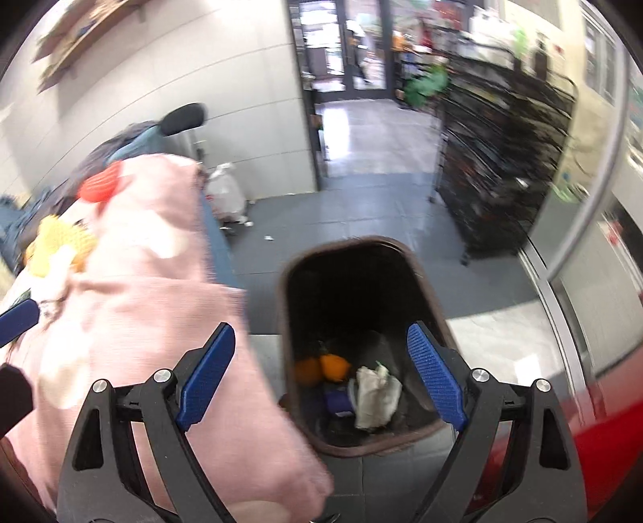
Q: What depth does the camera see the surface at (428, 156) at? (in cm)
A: That's 194cm.
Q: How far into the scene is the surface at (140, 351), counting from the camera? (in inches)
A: The camera is 5in from the surface at (140, 351).
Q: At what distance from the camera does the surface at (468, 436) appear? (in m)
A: About 0.04m from the camera.
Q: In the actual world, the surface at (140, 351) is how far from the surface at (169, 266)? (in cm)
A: About 10cm apart.
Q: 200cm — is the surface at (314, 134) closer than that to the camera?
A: yes
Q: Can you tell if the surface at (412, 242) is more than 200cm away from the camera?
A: no
